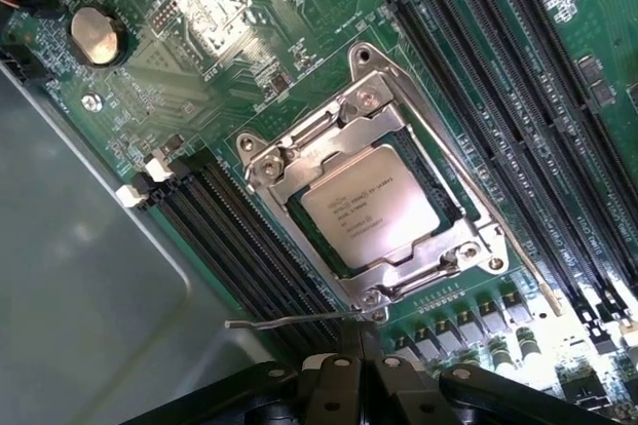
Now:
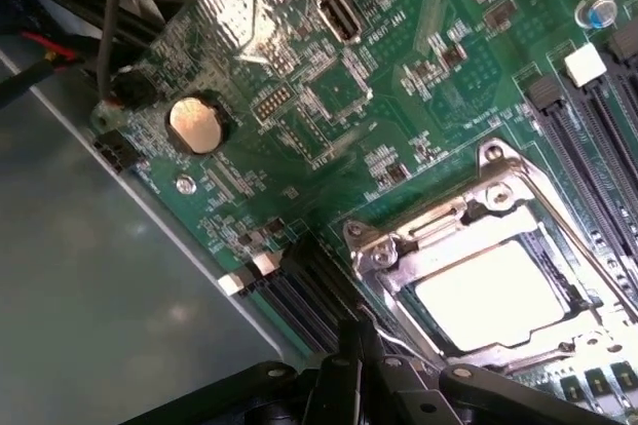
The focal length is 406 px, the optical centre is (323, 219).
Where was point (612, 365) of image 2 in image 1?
[499, 286]
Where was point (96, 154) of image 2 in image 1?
[2, 66]
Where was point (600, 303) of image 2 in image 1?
[473, 211]
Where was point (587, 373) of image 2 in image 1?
[477, 296]
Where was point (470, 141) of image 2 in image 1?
[342, 46]
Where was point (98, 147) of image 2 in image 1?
[3, 58]
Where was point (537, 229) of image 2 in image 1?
[407, 133]
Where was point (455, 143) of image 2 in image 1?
[328, 48]
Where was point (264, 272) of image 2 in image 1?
[157, 179]
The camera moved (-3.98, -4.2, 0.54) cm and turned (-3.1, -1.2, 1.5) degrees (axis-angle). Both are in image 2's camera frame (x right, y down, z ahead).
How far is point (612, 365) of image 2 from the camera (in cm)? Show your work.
In image 1: (499, 286)
Lens distortion: small
Without the rotation = (499, 286) rotated by (3.1, 1.2, -1.5) degrees = (509, 259)
Shift in y = 259 - 365 = -106 px
Pixels from centre = 259 - 219 = 40 px
Depth = (focal length * move down - pixels from centre * move ahead) / shift = (406 * (-4.2) - 40 * 0.54) / (-106) = (-1705.2 - 21.6) / (-106) = -1726.8 / (-106) = 16.3 cm
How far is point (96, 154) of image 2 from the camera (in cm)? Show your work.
In image 1: (2, 66)
Lens distortion: small
Without the rotation = (2, 66) rotated by (3.1, 1.2, -1.5) degrees = (5, 52)
Shift in y = 52 - 154 = -102 px
Pixels from centre = 52 - 219 = -167 px
Depth = (focal length * move down - pixels from centre * move ahead) / shift = (406 * (-4.2) - (-167) * 0.54) / (-102) = (-1705.2 - (-90.18)) / (-102) = -1615.02 / (-102) = 15.8 cm
